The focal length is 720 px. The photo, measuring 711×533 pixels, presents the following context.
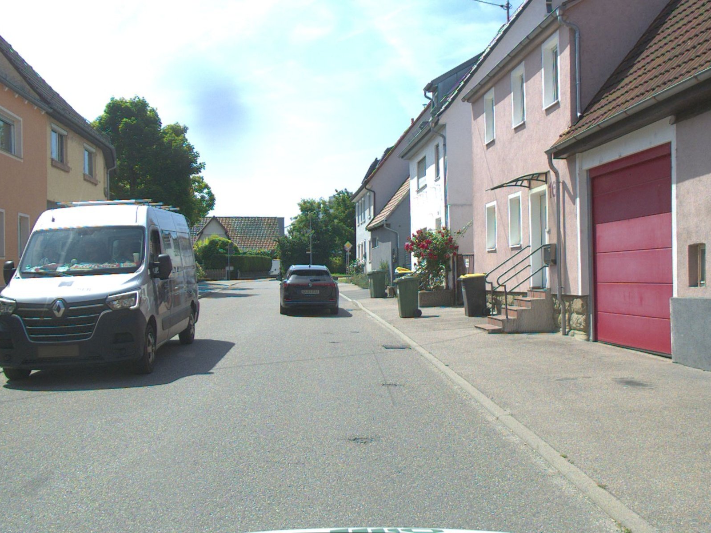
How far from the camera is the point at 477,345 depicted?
1306 cm

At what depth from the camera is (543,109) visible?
14.9 m

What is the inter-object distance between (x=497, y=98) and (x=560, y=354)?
27.9 feet

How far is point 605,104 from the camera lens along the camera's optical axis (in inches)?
493

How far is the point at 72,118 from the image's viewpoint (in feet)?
81.2

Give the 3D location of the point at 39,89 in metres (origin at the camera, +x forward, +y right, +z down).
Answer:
(23.00, -10.19, -5.44)

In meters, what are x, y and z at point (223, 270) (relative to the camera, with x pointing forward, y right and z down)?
(64.01, -11.83, 0.35)

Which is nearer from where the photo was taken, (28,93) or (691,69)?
(691,69)

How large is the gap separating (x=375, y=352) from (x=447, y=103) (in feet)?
41.7

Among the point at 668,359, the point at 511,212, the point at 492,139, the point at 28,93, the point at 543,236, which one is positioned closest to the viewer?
the point at 668,359

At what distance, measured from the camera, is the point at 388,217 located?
36.0 meters

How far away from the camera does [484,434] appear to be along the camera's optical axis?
6.60 m

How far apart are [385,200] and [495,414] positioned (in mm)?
36356

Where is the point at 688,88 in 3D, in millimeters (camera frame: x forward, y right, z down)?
(9257, 4286, -2186)

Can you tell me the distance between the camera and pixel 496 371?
10.0 m

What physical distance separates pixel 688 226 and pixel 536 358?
9.26 ft

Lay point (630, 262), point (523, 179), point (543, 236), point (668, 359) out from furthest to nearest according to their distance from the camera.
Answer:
point (543, 236)
point (523, 179)
point (630, 262)
point (668, 359)

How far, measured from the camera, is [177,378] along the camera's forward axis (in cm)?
973

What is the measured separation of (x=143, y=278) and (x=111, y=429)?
4050mm

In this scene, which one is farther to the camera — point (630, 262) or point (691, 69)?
point (630, 262)

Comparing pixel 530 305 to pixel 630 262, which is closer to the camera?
pixel 630 262

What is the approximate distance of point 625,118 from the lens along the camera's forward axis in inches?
432

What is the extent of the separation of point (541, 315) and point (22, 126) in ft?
50.2
